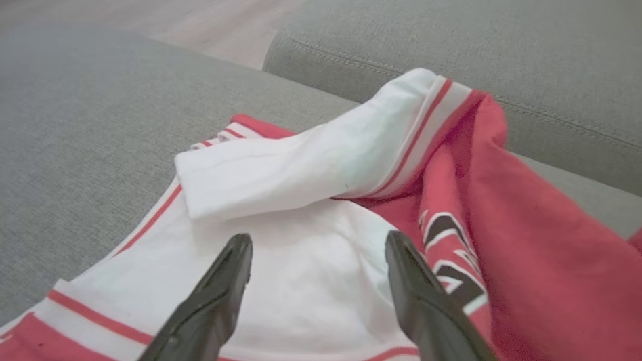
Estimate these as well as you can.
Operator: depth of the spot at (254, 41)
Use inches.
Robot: Approximately 44.4 inches
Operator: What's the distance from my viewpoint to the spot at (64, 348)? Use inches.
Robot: Approximately 4.7 inches
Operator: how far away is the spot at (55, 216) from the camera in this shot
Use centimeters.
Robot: Approximately 16.8 centimeters
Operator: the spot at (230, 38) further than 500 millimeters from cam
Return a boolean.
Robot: True
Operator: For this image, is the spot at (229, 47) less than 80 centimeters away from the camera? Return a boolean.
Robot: False
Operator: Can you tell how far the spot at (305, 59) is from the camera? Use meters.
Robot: Approximately 0.420 meters
